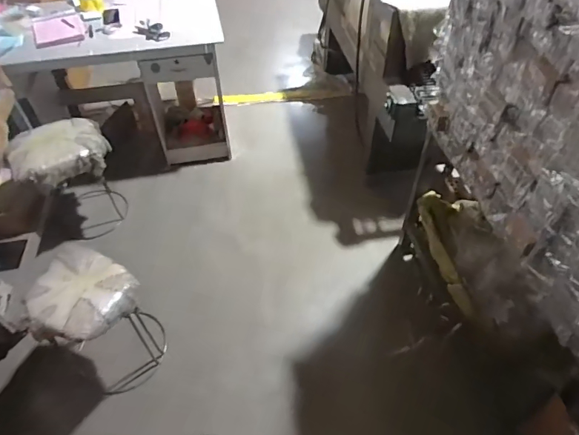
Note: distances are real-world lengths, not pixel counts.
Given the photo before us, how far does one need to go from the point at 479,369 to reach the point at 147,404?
4.180 feet

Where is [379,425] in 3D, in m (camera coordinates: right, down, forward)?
(0.350, 0.813, 1.616)

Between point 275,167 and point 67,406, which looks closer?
point 67,406

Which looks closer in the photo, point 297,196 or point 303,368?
point 303,368

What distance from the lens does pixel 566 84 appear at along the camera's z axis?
2.729 ft

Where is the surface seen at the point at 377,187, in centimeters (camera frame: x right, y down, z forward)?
(47.0, -15.8, 220.8)

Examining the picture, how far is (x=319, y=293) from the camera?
6.135 ft

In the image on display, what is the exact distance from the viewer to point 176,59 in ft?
6.82

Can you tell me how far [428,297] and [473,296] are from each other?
0.850ft

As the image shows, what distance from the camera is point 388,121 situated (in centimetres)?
176.3

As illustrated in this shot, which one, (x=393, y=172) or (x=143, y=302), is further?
(x=393, y=172)

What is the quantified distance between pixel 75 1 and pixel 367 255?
2.02 metres

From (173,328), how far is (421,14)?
5.192 feet

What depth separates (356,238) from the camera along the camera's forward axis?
2.13 metres

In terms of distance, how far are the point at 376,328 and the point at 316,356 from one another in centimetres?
28.0

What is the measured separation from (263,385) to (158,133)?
4.771ft

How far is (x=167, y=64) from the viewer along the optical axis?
2063 millimetres

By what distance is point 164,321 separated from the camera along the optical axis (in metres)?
1.69

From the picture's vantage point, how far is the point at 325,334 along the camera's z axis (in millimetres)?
1771

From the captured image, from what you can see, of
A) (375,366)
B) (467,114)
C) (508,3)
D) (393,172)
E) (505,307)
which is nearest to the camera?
(508,3)

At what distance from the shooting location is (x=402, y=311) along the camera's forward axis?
1.76m

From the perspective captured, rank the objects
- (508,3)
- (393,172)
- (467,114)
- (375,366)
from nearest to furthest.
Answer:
(508,3), (467,114), (375,366), (393,172)

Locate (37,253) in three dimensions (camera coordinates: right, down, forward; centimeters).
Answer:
(-113.9, 16.4, 188.0)
